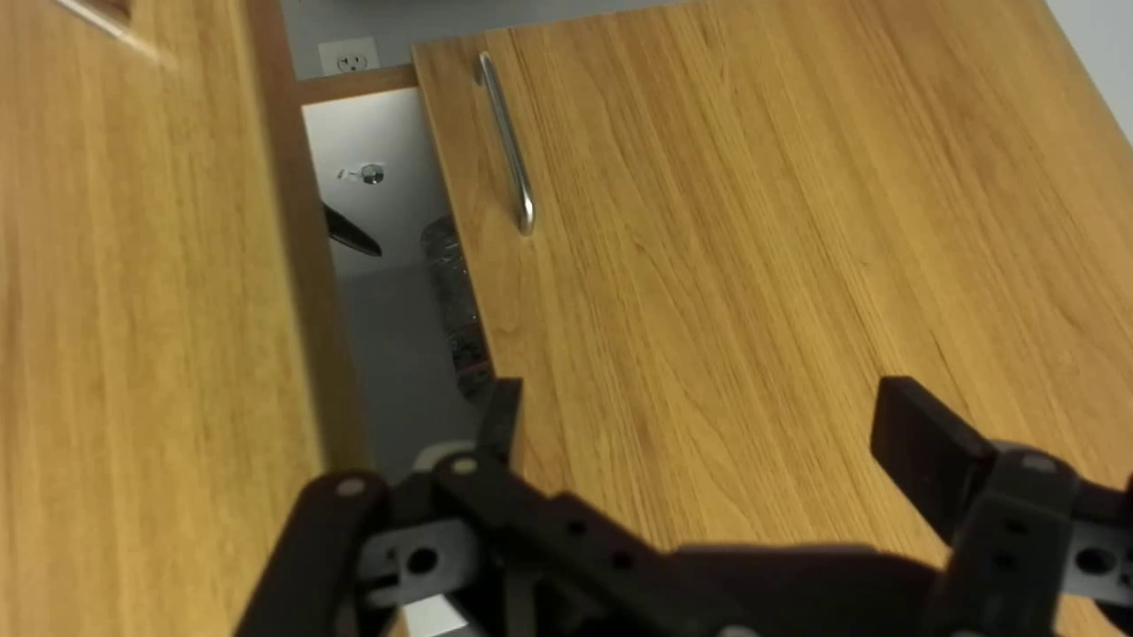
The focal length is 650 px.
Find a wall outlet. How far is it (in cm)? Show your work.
Location: (348, 56)
Edges: (321, 60), (377, 51)
Apparent size = √((377 − 321)² + (60 − 51)²) = 57 px
True size ≈ 6.7 cm
Depth = focal length × true size ÷ apparent size = 650 × 6.7 ÷ 57 = 76.4 cm
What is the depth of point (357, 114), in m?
0.42
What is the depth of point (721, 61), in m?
0.41
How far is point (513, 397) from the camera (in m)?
0.14
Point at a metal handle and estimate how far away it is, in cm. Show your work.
Location: (485, 69)
Edges: (481, 52), (531, 231)
Apparent size = √((531 − 481)² + (231 − 52)²) = 186 px
True size ≈ 10.5 cm
Depth = focal length × true size ÷ apparent size = 650 × 10.5 ÷ 186 = 36.7 cm
